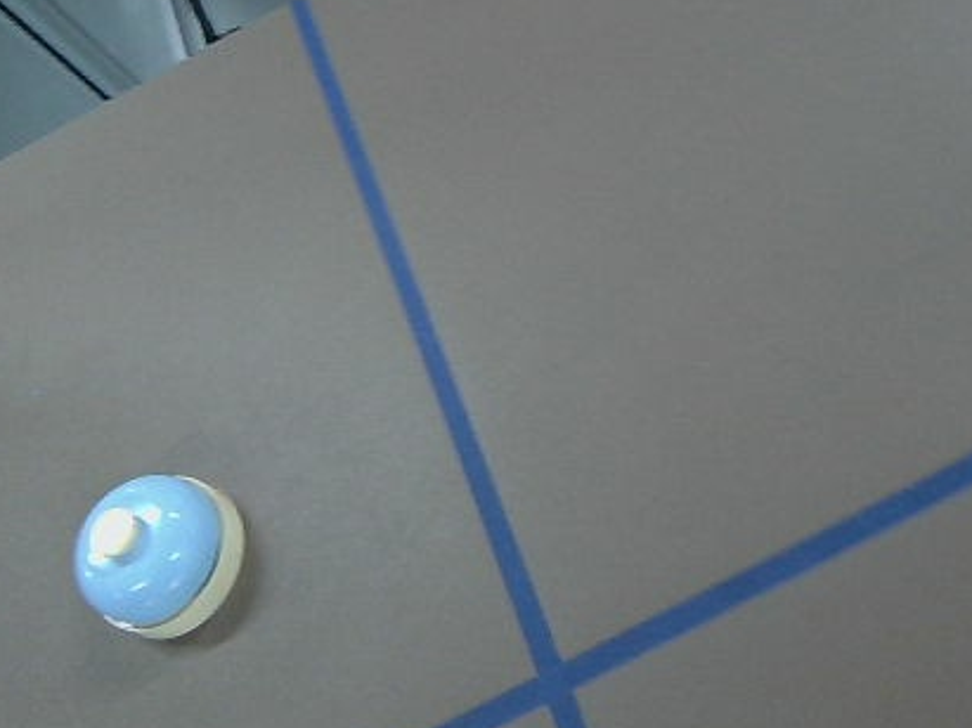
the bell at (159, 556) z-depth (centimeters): 42
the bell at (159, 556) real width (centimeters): 6
